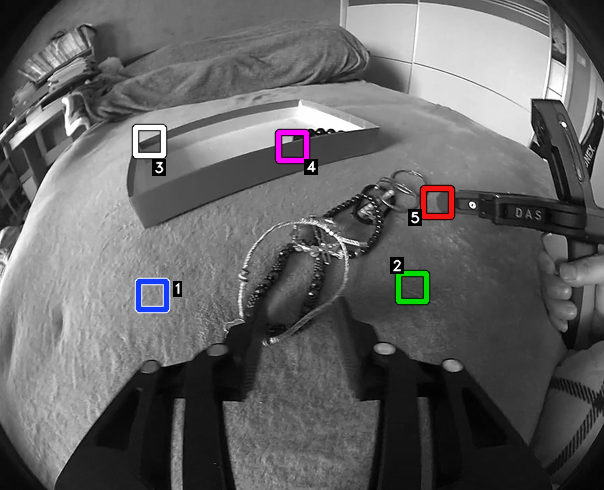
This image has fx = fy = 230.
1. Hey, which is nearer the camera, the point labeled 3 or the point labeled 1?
point labeled 1
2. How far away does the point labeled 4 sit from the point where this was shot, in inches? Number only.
8.2
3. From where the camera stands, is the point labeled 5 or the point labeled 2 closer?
point labeled 2
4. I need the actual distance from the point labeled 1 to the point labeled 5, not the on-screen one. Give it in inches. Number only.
9.5
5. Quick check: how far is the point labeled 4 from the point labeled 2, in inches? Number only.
6.4
